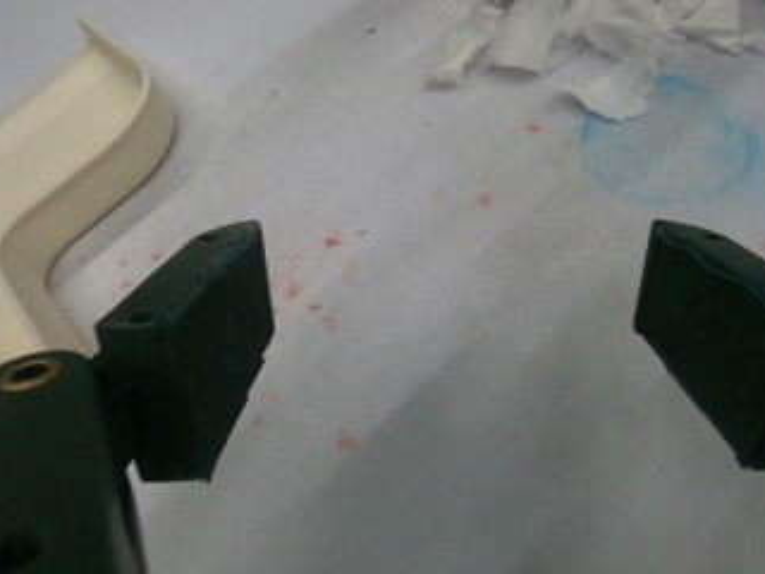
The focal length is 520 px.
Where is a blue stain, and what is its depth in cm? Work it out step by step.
Position in the image: (675, 156)
Edge pixels: (601, 186), (736, 112)
Apparent size = sqrt((736 - 601)^2 + (186 - 112)^2) = 154 px
Real size ≈ 4.4 cm
Distance from the camera = focal length * real size / apparent size = 520 * 4.4 / 154 = 14.9 cm
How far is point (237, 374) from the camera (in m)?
0.09
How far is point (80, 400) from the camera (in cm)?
6.5
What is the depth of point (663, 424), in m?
0.11
